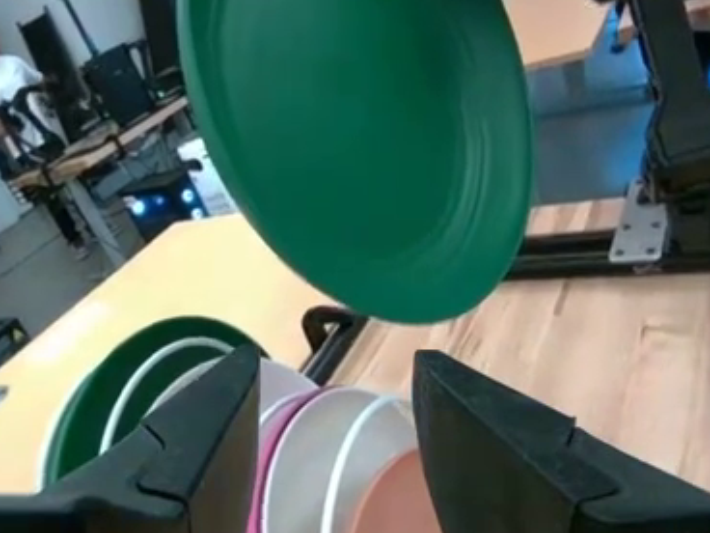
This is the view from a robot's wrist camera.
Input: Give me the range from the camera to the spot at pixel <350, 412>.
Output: It's roughly 44.0 centimeters from the lens.
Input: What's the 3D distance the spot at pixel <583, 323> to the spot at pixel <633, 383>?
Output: About 10.6 centimeters, straight-line.
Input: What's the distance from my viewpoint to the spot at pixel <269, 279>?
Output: I'd estimate 107.8 centimeters.
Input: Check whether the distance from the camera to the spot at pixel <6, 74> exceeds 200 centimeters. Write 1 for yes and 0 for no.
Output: 1
